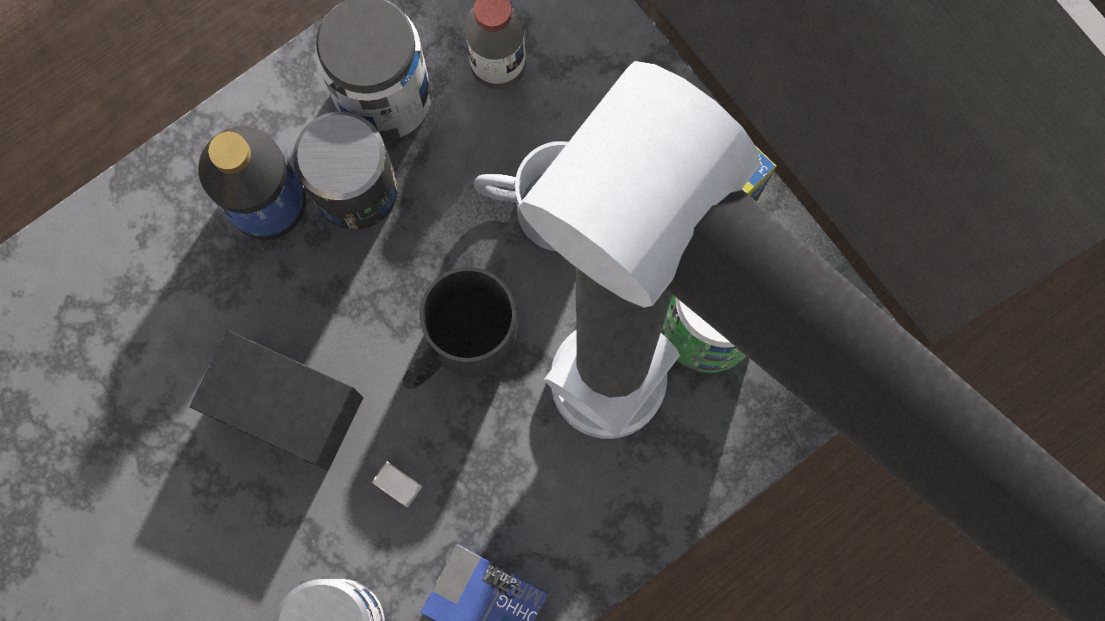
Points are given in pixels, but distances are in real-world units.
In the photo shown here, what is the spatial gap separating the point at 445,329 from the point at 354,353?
0.080m

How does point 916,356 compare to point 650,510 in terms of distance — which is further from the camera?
point 650,510

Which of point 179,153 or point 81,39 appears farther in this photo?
point 81,39

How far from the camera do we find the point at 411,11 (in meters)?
1.328

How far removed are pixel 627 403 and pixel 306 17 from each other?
3.443 feet

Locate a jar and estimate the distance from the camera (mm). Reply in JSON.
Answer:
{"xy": [375, 65], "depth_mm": 1175}

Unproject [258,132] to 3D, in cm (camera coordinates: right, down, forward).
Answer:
(-23.5, -14.3, 118.9)

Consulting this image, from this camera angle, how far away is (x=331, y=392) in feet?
3.925

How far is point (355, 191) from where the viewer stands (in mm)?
1186

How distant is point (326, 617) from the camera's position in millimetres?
1126

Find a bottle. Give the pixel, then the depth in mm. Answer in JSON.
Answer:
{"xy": [495, 43], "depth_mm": 1218}

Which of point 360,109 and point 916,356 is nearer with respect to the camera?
point 916,356

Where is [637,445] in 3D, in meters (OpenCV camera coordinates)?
(0.072, 0.115, 1.260)

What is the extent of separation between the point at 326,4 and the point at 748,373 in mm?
993

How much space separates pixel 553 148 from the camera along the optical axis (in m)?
1.232

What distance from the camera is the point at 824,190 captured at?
6.243 feet

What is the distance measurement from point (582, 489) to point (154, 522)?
360 millimetres

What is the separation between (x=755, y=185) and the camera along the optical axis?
1112 mm

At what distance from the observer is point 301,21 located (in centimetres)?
200.4
